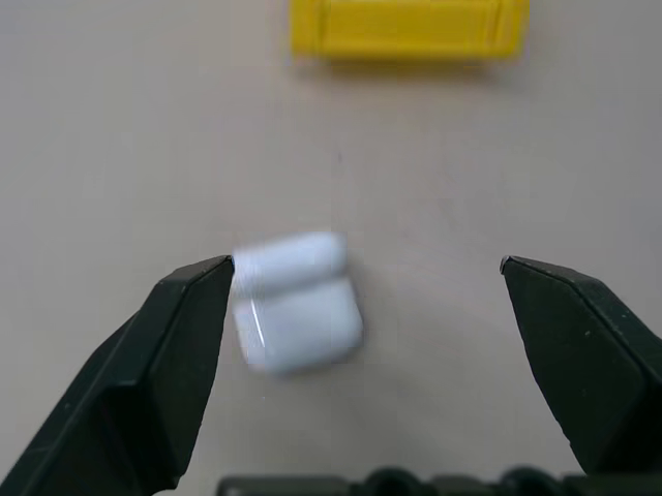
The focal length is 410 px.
Which sits closer to the camera, the surface at (595, 375) or the surface at (292, 245), in this frame?
surface at (595, 375)
i need the depth for the surface at (623, 335)
Measure in cm. Roughly is fine.
6
So how far away from us is the surface at (152, 436) in this picture? Measure in cm. Roughly is fine.
6
Depth to the surface at (109, 353), please. Measure in cm. Roughly is fine.
6
What's the camera's distance to the surface at (658, 359)? Measure in cm. Roughly is fine.
6
